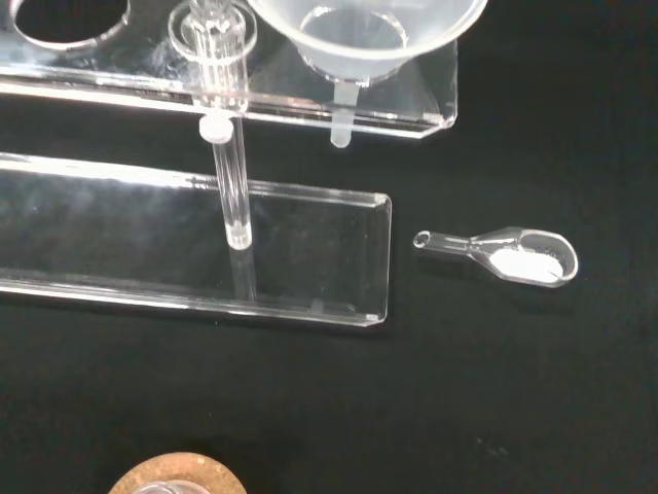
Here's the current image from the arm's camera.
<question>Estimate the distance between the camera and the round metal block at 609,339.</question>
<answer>This image doesn't seem to have a round metal block in it.</answer>
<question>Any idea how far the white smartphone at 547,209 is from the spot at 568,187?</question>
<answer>I don't see any white smartphone in this image.</answer>
<question>Give a pixel on a funnel, and its distance along the optical axis in mm.</question>
<answer>362,29, 262 mm</answer>
<question>At which pixel can you see a stand, and how far away, in mm?</question>
<answer>308,257, 412 mm</answer>
<question>distance from camera to the spot at 73,199?</question>
<answer>Estimated at 419 mm.</answer>
